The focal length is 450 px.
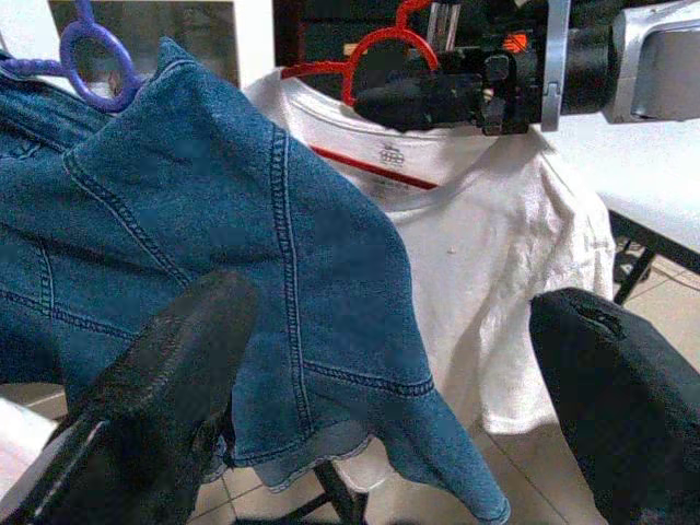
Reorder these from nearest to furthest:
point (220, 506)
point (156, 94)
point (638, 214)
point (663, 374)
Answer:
1. point (663, 374)
2. point (156, 94)
3. point (638, 214)
4. point (220, 506)

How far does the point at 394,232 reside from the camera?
207mm

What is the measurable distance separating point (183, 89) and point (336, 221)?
83mm

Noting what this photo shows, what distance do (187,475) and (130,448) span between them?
0.015 metres

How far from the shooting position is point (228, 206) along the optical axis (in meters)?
0.202

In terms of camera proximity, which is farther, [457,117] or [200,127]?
[457,117]

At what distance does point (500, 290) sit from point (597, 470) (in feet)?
0.986

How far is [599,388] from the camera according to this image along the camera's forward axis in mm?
75

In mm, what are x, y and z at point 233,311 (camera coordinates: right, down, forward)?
(-23, 9, 87)

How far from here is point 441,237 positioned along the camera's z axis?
368 mm

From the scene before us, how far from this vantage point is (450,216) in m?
0.359

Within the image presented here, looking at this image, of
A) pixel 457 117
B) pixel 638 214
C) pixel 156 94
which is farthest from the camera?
pixel 638 214

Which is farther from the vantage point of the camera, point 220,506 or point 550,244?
point 220,506

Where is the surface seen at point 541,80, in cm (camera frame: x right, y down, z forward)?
(10.2, -9.9, 24.0)

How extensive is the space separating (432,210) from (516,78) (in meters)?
0.135

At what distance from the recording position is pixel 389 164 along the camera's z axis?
36.6cm

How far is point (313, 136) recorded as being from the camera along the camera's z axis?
36.4cm

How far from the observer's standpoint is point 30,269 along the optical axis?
244 millimetres

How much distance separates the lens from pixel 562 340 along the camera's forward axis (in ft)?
0.287

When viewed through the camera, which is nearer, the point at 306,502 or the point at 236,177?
the point at 236,177

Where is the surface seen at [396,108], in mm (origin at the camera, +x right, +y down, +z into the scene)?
(25, -91, 262)

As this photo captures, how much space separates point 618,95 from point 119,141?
0.242 metres

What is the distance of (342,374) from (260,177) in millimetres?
131
